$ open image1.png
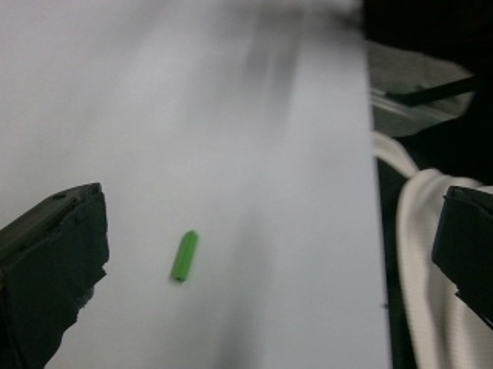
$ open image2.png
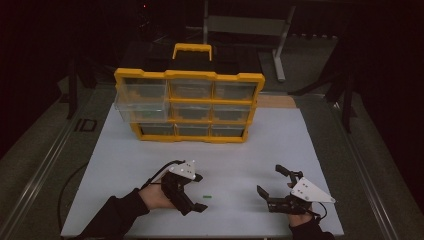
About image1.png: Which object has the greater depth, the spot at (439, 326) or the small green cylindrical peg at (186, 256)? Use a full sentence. Of the two, the spot at (439, 326) and the small green cylindrical peg at (186, 256), the farther is the spot at (439, 326).
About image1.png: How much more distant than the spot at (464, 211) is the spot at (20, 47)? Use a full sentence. Measured from the camera, the spot at (20, 47) sits behind the spot at (464, 211) by 12.5 centimeters.
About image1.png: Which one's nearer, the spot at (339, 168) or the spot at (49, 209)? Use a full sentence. Between the spot at (49, 209) and the spot at (339, 168), the nearer to the camera turns out to be the spot at (49, 209).
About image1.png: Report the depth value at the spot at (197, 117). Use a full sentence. The spot at (197, 117) has a depth from the camera of 21.4 centimeters.
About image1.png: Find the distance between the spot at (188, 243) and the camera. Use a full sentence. Seen from the camera, the spot at (188, 243) lies at a depth of 16.5 centimeters.
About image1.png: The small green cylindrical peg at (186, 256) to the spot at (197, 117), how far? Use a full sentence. The 3D distance between the small green cylindrical peg at (186, 256) and the spot at (197, 117) comes to 9.4 centimeters.
